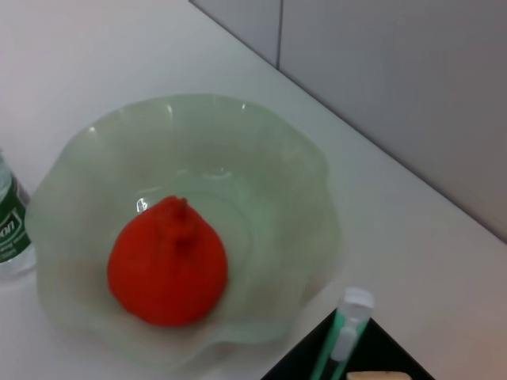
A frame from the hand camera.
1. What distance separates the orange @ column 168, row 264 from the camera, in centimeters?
30.9cm
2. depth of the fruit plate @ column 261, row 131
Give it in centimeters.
39.8cm
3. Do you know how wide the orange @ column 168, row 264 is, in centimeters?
8.1cm
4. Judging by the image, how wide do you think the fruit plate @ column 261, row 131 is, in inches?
8.4in
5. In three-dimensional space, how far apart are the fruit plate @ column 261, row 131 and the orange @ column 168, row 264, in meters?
0.145m
